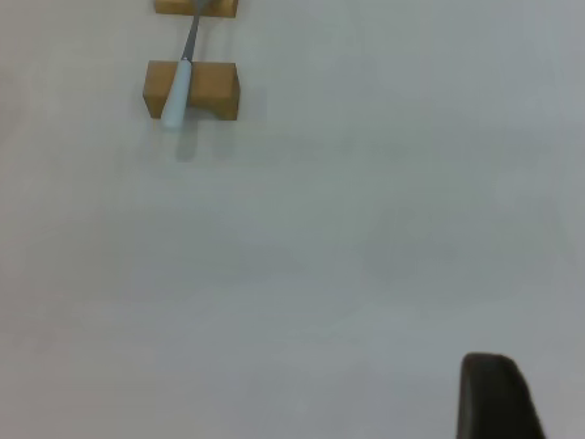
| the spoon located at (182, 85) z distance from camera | 20.8 inches |
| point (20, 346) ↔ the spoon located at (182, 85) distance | 7.6 inches |
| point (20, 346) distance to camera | 19.2 inches |
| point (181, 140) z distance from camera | 21.6 inches |
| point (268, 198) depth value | 20.7 inches |
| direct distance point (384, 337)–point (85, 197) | 8.5 inches |
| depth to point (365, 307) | 19.3 inches |
